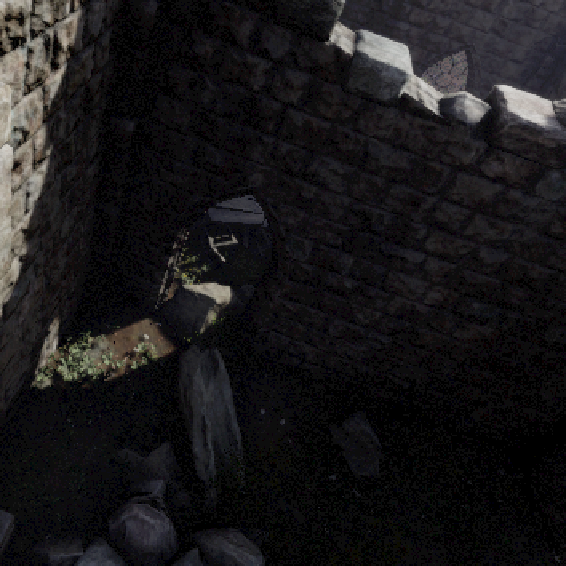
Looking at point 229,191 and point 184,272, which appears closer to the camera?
point 229,191

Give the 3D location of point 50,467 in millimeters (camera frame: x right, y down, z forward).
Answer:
(-3372, 2626, 7360)

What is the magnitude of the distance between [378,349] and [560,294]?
9.39ft

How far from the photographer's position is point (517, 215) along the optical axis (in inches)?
277

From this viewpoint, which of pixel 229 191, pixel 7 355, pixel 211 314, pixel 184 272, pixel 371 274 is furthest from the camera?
pixel 184 272

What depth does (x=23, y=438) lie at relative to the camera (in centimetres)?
709

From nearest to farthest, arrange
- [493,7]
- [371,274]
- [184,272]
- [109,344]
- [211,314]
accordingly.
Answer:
[371,274], [109,344], [211,314], [184,272], [493,7]

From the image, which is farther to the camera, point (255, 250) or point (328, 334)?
point (255, 250)

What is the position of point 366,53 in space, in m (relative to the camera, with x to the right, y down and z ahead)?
(0.94, -2.62, 5.71)

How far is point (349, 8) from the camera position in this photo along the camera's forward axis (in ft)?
45.2

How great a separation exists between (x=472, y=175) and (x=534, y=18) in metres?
9.77

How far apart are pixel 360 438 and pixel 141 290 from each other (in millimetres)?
4694

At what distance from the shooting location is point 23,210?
4.71m

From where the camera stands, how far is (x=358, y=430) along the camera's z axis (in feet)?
31.9

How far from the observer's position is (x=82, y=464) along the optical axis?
25.2 ft

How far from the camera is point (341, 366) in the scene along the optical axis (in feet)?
32.7

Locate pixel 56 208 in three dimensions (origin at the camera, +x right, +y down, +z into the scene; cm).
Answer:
(-270, -88, 570)

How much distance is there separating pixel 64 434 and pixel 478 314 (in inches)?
257

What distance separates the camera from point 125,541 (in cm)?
709

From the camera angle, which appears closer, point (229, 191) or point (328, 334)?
point (229, 191)

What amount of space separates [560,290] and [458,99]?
3.29 m

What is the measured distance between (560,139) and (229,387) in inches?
240

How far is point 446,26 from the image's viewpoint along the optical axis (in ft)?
45.5
